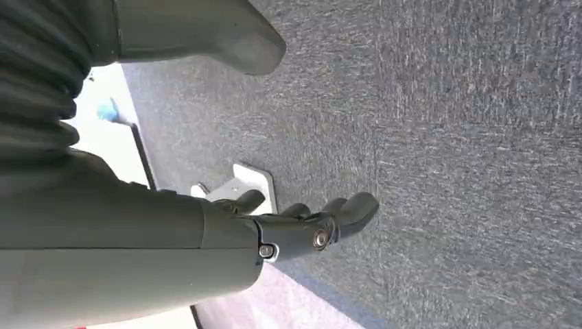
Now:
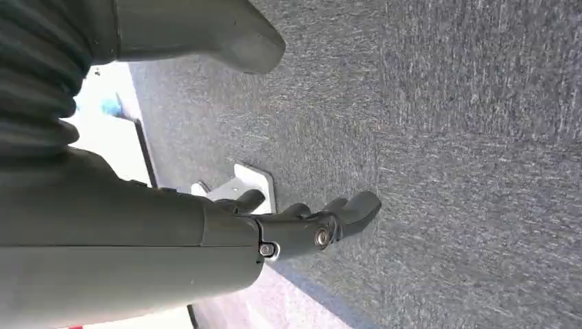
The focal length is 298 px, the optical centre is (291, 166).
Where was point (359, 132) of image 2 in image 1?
[358, 127]
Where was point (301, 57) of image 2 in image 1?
[296, 54]
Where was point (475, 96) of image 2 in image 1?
[472, 86]
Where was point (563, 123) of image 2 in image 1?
[560, 110]
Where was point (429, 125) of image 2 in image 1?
[427, 117]
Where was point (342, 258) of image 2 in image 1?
[344, 253]
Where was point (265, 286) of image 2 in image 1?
[268, 284]
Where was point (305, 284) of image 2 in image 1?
[309, 281]
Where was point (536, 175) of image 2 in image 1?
[535, 162]
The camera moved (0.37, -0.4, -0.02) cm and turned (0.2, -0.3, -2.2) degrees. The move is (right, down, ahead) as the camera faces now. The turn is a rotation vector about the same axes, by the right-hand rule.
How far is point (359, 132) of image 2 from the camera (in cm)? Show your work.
Match in image 1: (358, 127)
Lens distortion: small
With the camera's turn undone = (358, 127) rotated by (-0.2, 0.3, 2.2) degrees = (361, 131)
Shift in x = 361 - 359 = 2 px, too small to triangulate
Estimated depth ~ 81.9 cm
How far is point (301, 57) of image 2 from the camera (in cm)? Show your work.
Match in image 1: (296, 54)
Lens distortion: small
With the camera's turn undone = (296, 54) rotated by (-0.2, 0.3, 2.2) degrees = (302, 55)
Shift in y = 55 - 57 = -2 px, too small to triangulate
Estimated depth ~ 89.3 cm
